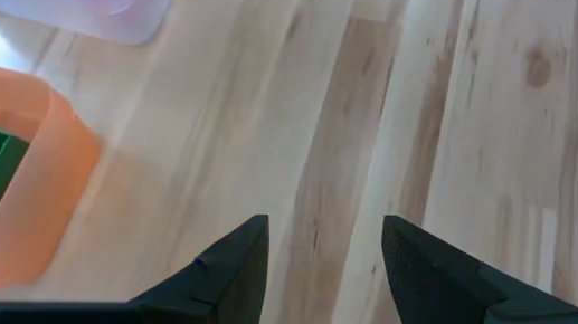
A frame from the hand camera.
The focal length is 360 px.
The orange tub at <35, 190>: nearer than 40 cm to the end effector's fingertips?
yes
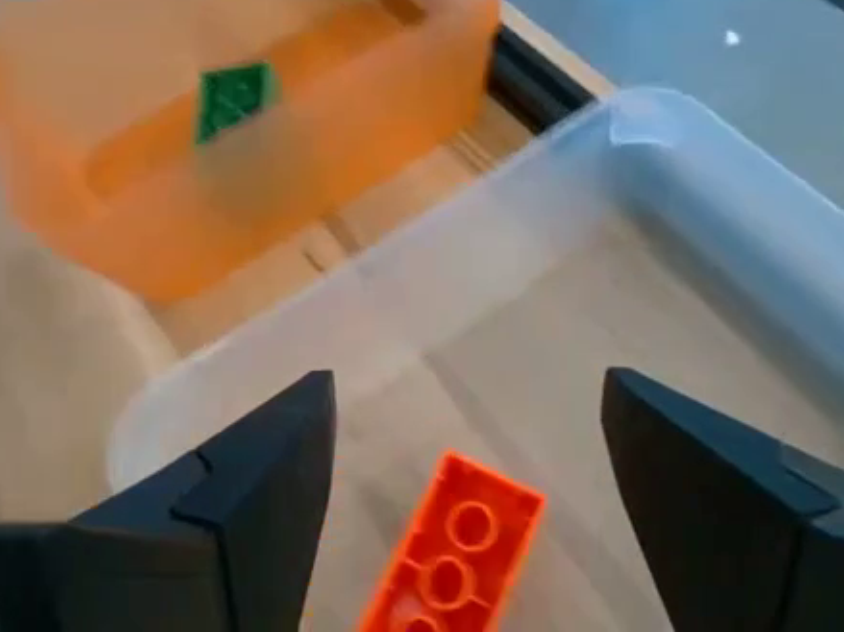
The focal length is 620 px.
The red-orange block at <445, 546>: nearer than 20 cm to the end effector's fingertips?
yes
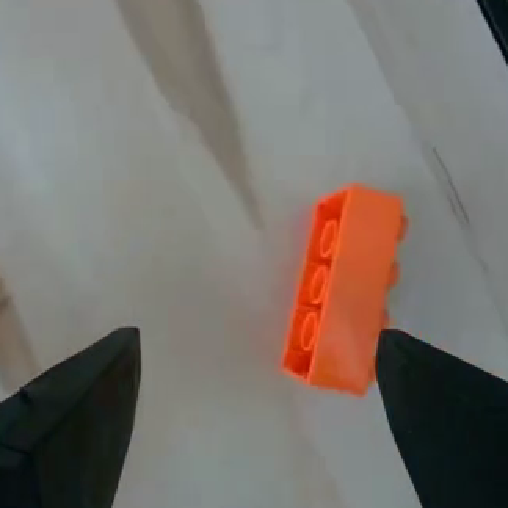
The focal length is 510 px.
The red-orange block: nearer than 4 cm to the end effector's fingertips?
no
